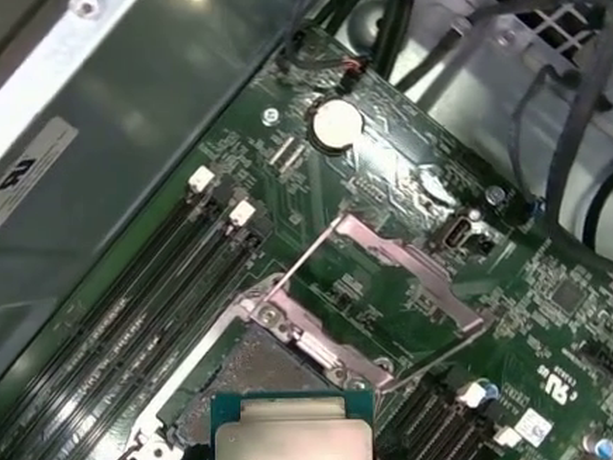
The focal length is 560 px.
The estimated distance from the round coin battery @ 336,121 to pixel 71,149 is 0.13 metres.
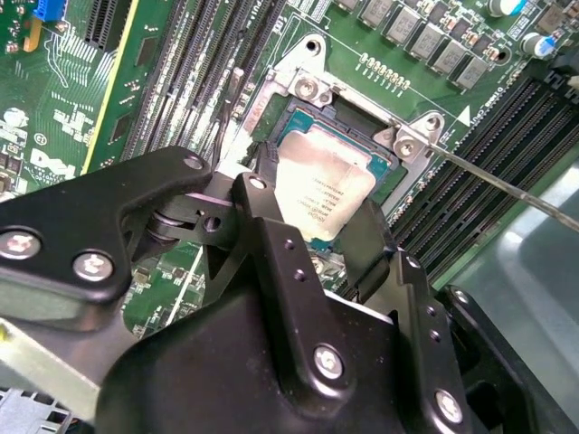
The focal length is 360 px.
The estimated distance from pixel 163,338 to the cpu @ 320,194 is 0.10 metres.
